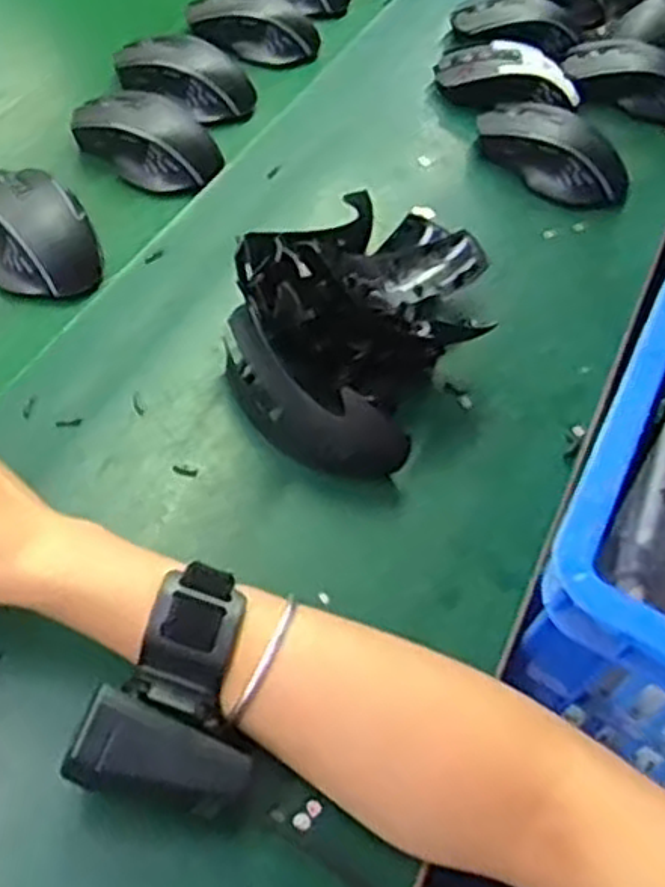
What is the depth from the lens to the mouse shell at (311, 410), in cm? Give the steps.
Opposite edges: (227, 324), (406, 462)
True span parallel to the image plane ≈ 12.4 cm
Apparent span = sqrt((406 - 227)^2 + (462 - 324)^2) = 226 px
Focal length ≈ 920 px
Distance = focal length * true span / apparent span = 920 * 12.4 / 226 = 50.5 cm
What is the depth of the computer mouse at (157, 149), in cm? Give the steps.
Opposite edges: (88, 101), (206, 185)
True span parallel to the image plane ≈ 10.6 cm
Apparent span = sqrt((206 - 88)^2 + (185 - 101)^2) = 145 px
Distance = focal length * true span / apparent span = 920 * 10.6 / 145 = 67.3 cm
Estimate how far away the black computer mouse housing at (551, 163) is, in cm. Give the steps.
Opposite edges: (488, 111), (620, 206)
True span parallel to the image plane ≈ 12.3 cm
Apparent span = sqrt((620 - 488)^2 + (206 - 111)^2) = 163 px
Distance = focal length * true span / apparent span = 920 * 12.3 / 163 = 69.4 cm
